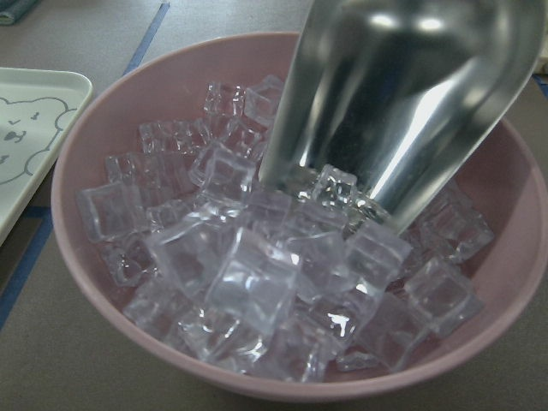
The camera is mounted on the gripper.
nearer item, the spot at 45,184 vs the spot at 509,248 = spot at 509,248
sensor-to-ice at 256,257 distance (meters) = 0.152
